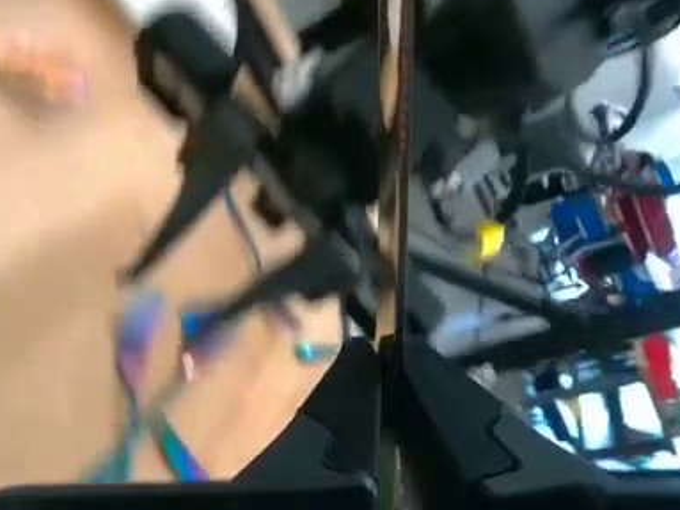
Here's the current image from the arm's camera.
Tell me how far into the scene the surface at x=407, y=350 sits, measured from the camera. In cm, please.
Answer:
About 9.8 centimeters
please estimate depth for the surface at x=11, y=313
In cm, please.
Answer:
About 32.2 centimeters
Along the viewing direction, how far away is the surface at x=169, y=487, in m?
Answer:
About 0.035 meters
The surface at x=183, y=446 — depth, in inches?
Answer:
About 15.7 inches
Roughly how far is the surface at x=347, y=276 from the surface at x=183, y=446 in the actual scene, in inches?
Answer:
About 8.7 inches
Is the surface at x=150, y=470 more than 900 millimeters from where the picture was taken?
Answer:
No
